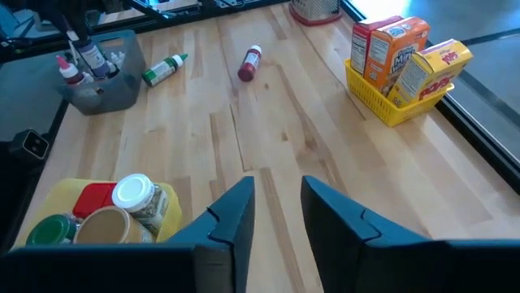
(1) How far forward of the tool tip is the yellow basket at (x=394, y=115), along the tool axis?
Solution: ~31.7 centimeters.
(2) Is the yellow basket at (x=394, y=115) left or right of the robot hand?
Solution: Right.
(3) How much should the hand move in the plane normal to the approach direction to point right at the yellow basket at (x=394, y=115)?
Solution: Right by 20.8 centimeters and down by 5.0 centimeters.
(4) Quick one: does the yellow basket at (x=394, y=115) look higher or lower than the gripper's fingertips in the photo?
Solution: Higher.
